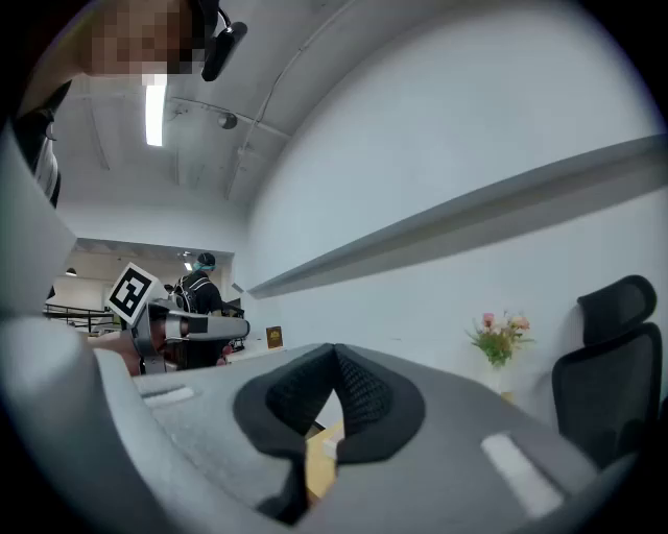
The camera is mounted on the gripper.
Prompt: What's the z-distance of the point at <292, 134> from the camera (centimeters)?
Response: Around 166.1 cm.

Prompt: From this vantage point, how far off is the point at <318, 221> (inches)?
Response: Depth: 40.5 in.

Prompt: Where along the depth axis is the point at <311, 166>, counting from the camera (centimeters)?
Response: It's about 119.9 cm away.

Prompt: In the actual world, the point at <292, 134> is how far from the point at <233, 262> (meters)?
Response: About 2.361 m, straight-line.

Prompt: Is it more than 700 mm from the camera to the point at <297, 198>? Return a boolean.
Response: true

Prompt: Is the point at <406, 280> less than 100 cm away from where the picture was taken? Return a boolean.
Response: true

